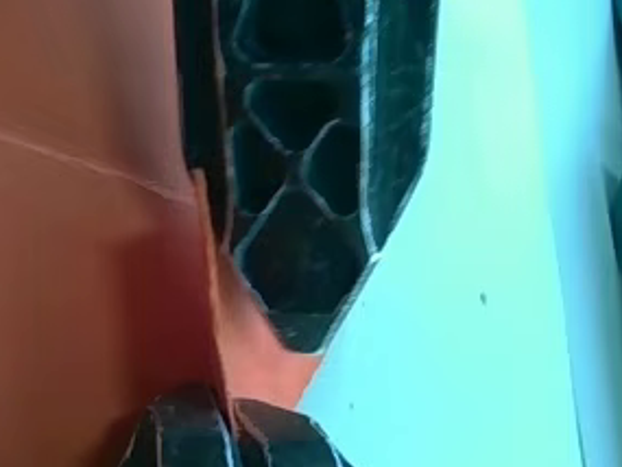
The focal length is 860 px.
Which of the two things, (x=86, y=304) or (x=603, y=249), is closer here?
(x=86, y=304)

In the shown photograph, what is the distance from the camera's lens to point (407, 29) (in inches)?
3.31

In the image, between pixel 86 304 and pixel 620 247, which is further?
pixel 620 247

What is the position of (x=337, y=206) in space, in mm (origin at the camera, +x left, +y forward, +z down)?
(-2, 90, -3)

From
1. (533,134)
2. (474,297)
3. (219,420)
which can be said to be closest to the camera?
(219,420)

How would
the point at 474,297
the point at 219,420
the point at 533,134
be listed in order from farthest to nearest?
the point at 533,134 → the point at 474,297 → the point at 219,420

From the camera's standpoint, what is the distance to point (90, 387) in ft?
0.305

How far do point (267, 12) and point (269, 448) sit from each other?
0.137 feet

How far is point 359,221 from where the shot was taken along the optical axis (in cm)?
9.0

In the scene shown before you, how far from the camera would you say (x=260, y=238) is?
0.092 meters

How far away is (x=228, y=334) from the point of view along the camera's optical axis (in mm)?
102

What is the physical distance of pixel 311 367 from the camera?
0.111 m

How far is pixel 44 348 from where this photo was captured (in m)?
0.088

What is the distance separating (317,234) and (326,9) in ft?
0.074

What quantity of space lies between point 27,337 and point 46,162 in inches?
0.82

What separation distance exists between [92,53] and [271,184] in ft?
0.106

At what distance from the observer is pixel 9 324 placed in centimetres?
8.5

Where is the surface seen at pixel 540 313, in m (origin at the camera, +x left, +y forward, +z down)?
(-0.059, 0.233, 0.021)

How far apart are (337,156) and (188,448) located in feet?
0.107

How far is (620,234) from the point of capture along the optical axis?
317 millimetres

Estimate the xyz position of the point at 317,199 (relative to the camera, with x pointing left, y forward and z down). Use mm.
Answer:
(0, 90, -3)

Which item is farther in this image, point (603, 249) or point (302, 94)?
point (603, 249)

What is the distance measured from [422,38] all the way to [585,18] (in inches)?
11.38
